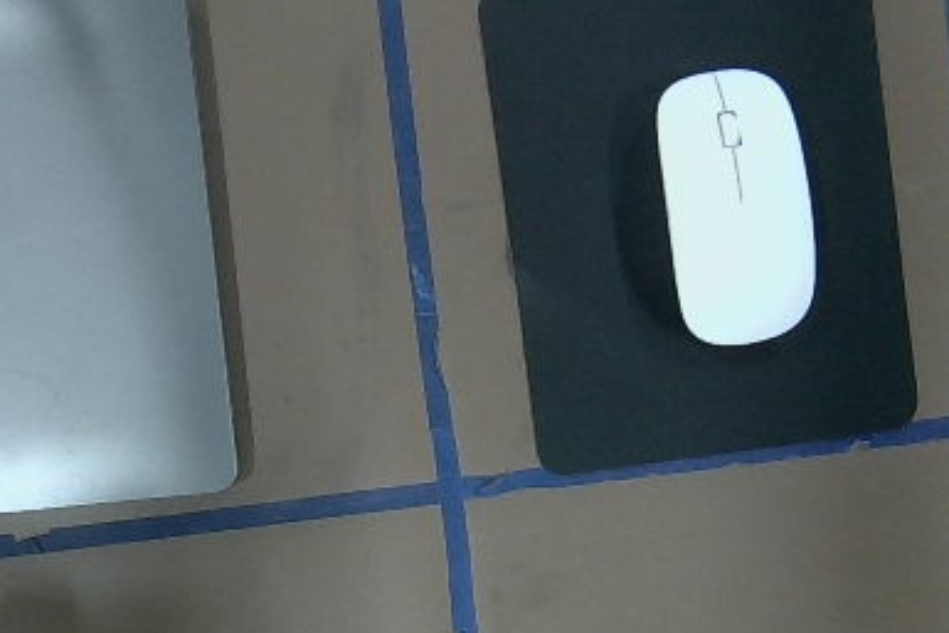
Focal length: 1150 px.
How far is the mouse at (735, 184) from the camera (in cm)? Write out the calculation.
Actual size ≈ 11.3 cm
Edge pixels: (721, 69), (755, 343)
Size in pixels = √((755 − 721)² + (343 − 69)²) = 276 px
Distance = focal length × actual size / size in pixels = 1150 × 11.3 / 276 = 47.1 cm
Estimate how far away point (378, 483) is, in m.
0.499
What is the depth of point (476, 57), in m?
0.487
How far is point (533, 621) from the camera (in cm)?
50.3
